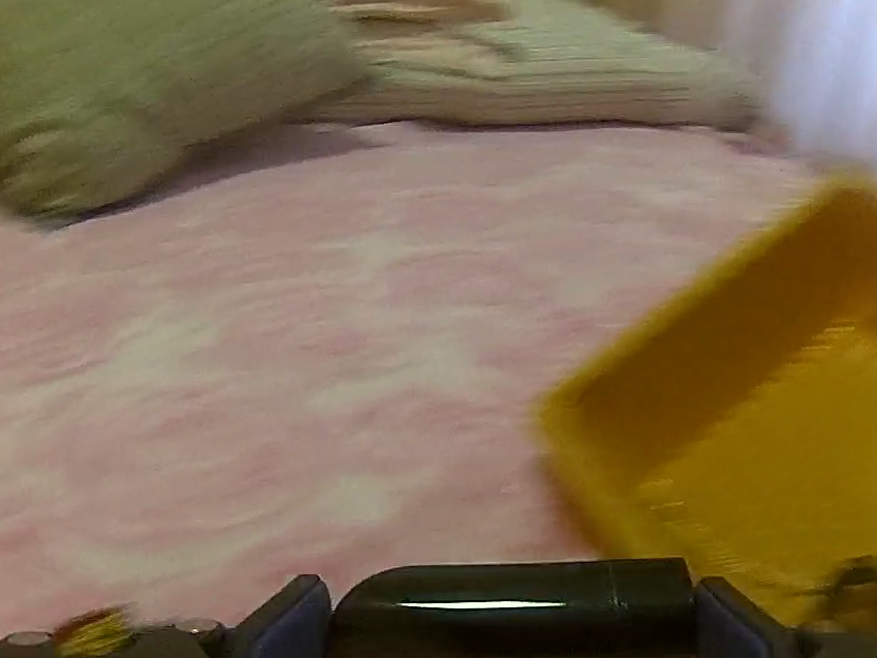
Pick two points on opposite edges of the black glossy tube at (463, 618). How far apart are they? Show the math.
Physical size ≈ 6.5 cm
Edges: (330, 623), (696, 612)
Apparent size = √((696 - 330)² + (623 - 612)²) = 366 px
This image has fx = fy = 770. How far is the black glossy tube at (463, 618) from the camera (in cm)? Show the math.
Distance = focal length × physical size / apparent size = 770 × 6.5 / 366 = 13.7 cm
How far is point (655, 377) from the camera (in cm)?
37.0
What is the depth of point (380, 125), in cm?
87.8
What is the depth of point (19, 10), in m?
0.49
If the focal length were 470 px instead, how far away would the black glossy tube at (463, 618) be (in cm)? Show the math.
Distance = focal length × physical size / apparent size = 470 × 6.5 / 366 = 8.3 cm
